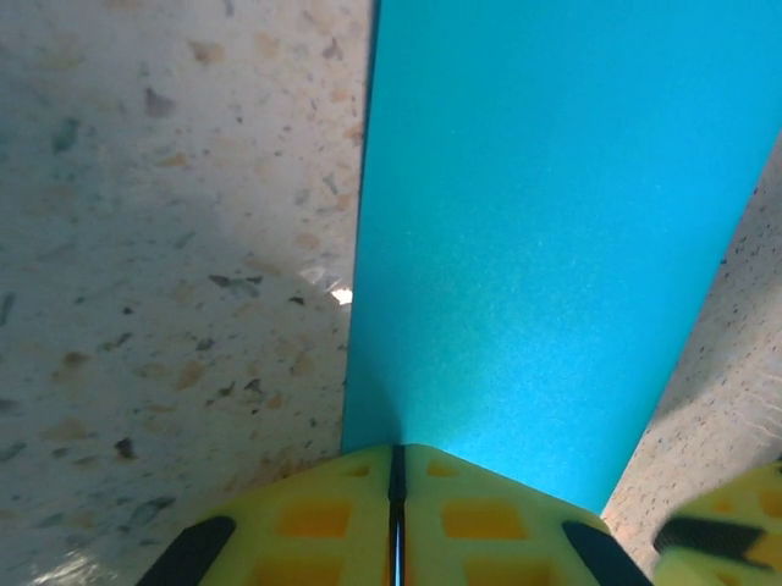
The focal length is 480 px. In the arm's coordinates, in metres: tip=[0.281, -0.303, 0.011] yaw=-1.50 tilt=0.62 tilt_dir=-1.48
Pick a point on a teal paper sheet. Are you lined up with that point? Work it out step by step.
Teal paper sheet: pixel (568, 151)
Spot straight below the gripper: (393, 462)
Offset right in the picture ≈ 0.037 m
Offset up in the picture ≈ 0.057 m
Picture right, in the arm's axes = (cos(yaw), sin(yaw)) = (cos(-1.50), sin(-1.50)) = (0.071, -0.997)
Picture up, in the arm's axes = (-sin(yaw), cos(yaw)) = (0.997, 0.071)
Move = offset right × picture right + offset up × picture up = 0.037 × (0.071, -0.997) + 0.057 × (0.997, 0.071) = (0.059, -0.033) m
New position = tip + move = (0.281, -0.303) + (0.059, -0.033) = (0.340, -0.336) m
Distance to move = √(0.059² + (-0.033)²) = 0.068 m
Lined up (within 0.02 m)? 0.068 ≥ 0.02, so no
